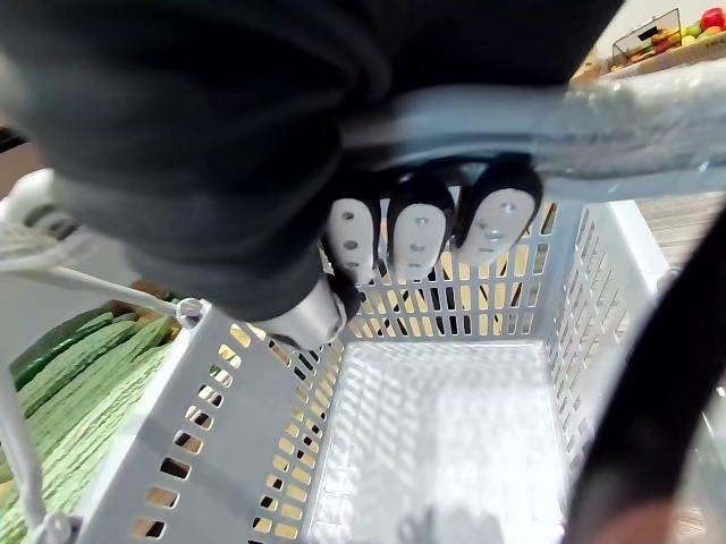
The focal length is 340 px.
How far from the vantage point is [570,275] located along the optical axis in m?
0.237

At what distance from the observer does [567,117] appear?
65mm

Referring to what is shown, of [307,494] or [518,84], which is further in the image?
[307,494]

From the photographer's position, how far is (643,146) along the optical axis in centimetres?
6.5

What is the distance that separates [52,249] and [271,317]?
0.059 metres

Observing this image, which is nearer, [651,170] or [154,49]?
[154,49]

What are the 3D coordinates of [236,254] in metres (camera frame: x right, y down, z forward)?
(-0.023, -0.006, 0.066)

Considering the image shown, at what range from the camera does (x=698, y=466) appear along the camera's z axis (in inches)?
4.06

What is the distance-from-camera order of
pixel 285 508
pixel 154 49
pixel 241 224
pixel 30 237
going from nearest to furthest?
pixel 154 49
pixel 241 224
pixel 30 237
pixel 285 508

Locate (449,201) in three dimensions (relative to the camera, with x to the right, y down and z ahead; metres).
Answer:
(0.023, -0.020, 0.081)

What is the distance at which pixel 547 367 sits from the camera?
0.314m

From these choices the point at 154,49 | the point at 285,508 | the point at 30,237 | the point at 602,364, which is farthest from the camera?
the point at 285,508

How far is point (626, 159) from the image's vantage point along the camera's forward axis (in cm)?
6.8

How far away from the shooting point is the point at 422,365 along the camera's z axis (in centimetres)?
35.5

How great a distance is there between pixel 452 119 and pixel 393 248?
0.124 ft

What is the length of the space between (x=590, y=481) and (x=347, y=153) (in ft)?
0.555

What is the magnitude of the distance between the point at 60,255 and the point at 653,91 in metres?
0.138

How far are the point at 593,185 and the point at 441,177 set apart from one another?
0.033 m

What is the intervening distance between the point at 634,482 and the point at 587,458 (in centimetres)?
3.5

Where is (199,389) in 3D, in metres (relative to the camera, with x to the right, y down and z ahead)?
(-0.089, 0.060, 0.197)

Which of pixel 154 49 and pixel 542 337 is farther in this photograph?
pixel 542 337

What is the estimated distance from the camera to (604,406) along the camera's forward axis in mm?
144

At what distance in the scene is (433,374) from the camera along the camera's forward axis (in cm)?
34.5
